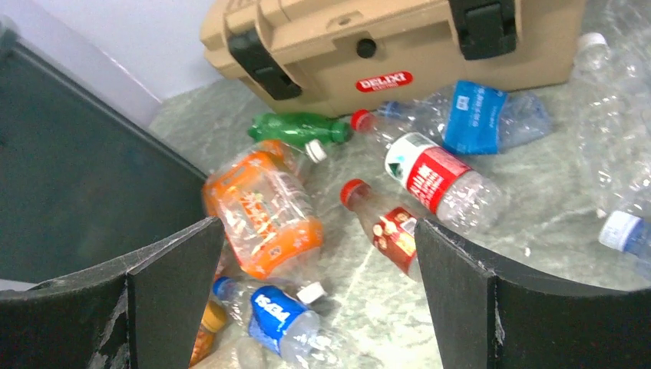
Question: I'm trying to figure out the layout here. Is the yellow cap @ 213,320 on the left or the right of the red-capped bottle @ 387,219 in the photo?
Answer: Left.

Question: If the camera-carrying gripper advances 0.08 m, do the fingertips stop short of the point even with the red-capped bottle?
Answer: Yes.

